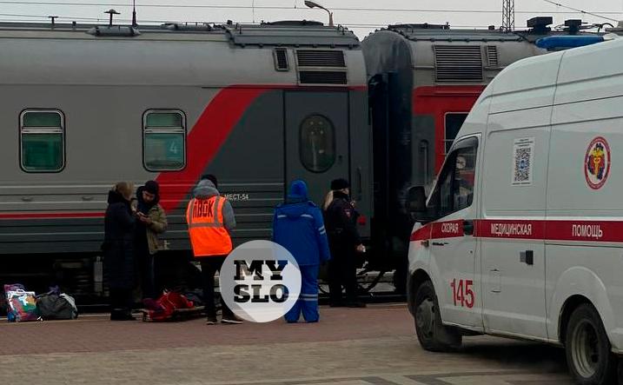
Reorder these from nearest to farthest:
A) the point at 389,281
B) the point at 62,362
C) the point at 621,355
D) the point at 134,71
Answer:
1. the point at 621,355
2. the point at 62,362
3. the point at 134,71
4. the point at 389,281

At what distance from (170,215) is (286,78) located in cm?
249

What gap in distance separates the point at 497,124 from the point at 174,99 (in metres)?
6.97

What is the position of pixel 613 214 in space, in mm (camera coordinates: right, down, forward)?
(2133, 153, 9156)

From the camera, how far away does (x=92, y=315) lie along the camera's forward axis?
16922 mm

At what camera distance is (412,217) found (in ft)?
41.1

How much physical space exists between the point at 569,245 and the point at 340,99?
852 centimetres

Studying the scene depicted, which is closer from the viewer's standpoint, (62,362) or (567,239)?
(567,239)

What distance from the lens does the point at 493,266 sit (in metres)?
11.0

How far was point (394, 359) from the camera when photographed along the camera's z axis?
38.5 feet

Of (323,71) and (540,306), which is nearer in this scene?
(540,306)

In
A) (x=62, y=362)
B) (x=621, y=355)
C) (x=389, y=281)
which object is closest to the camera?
(x=621, y=355)

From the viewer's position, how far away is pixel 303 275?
15125mm

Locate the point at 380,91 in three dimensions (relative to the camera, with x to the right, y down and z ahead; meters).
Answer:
(0.99, -1.45, 18.64)

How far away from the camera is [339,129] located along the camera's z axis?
58.6ft

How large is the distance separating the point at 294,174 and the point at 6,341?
18.0 feet

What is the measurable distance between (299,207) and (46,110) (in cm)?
384

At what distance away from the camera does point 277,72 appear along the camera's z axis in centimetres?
1773

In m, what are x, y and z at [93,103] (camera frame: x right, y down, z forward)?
(-2.84, -1.15, 16.91)

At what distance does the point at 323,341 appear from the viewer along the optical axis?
13055 millimetres

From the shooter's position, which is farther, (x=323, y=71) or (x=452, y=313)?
(x=323, y=71)

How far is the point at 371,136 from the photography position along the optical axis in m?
18.2

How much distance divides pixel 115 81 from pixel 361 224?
12.9 feet
